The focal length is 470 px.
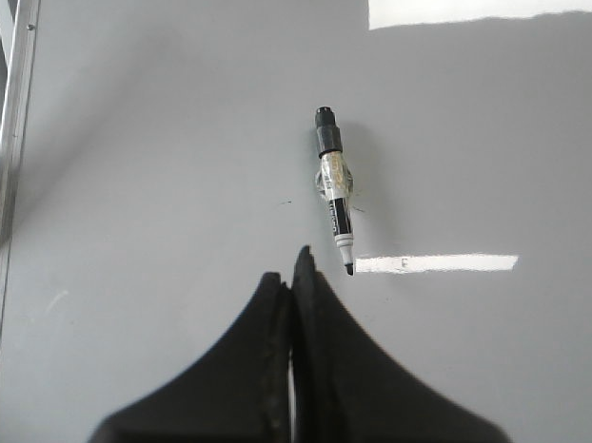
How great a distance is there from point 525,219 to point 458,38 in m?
0.16

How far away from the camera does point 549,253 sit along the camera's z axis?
36.6cm

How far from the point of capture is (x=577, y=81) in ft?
1.27

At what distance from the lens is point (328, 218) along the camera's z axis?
0.38 meters

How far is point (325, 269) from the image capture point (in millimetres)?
374

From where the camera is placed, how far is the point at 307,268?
11.6 cm

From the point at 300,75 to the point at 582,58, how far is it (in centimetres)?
23.7

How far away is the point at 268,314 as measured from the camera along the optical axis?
0.10m

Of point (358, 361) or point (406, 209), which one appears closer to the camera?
point (358, 361)

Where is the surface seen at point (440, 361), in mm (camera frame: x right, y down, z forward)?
(108, 105, 358)

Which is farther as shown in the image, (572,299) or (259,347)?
(572,299)

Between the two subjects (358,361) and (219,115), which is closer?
(358,361)

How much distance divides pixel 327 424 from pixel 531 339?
339 millimetres

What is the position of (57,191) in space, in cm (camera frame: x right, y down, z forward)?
(-20.1, -2.5, 39.6)

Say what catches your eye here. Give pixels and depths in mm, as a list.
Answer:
- marker (332, 186): 358 mm

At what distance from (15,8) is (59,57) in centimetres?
6.7

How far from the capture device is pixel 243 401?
6.5cm

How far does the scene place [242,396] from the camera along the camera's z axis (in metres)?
0.07
